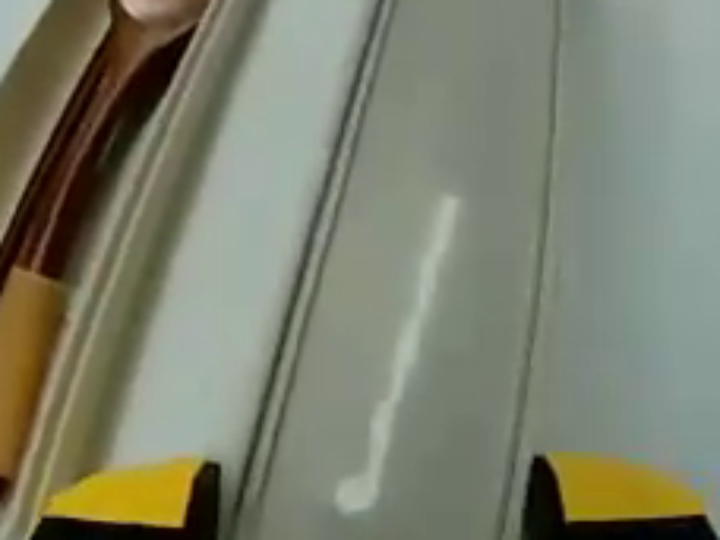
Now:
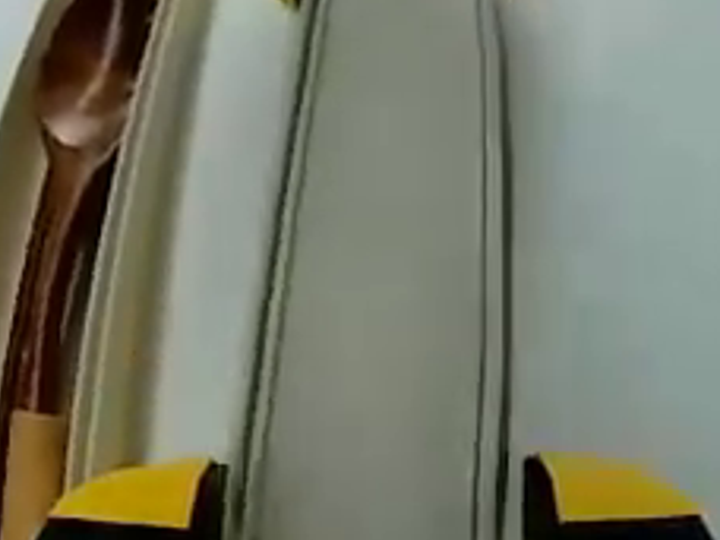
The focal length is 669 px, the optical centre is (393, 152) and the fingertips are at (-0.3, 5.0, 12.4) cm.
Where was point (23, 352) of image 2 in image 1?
[38, 208]
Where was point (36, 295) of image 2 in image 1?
[66, 155]
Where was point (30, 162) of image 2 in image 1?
[86, 28]
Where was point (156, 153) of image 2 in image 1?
[219, 60]
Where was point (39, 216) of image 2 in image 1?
[85, 79]
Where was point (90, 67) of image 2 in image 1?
out of view
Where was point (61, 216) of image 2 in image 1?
[111, 84]
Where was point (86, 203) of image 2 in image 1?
[141, 77]
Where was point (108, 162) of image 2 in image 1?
[176, 43]
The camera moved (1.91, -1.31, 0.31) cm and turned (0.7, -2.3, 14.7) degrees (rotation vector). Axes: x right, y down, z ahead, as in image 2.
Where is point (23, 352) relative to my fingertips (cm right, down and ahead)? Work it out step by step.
Same point in image 1: (38, 208)
Lens distortion: too large to triangulate
Depth ≈ 14.3 cm
Right of the camera ≈ -9.2 cm
Down from the camera ≈ 5.0 cm
Offset = (right, down, depth) - fingertips = (-9.2, 5.0, 14.3) - (-0.3, 5.0, 12.4) = (-8.9, 0.0, 1.9) cm
Between the fingers? no
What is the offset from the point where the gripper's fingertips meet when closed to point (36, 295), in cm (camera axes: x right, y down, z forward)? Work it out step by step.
Same point in image 1: (66, 155)
Lens distortion: too large to triangulate
Depth ≈ 15.0 cm
Right of the camera ≈ -9.1 cm
Down from the camera ≈ 3.6 cm
Offset = (right, down, depth) - fingertips = (-9.1, 3.6, 15.0) - (-0.3, 5.0, 12.4) = (-8.8, -1.4, 2.6) cm
Between the fingers? no
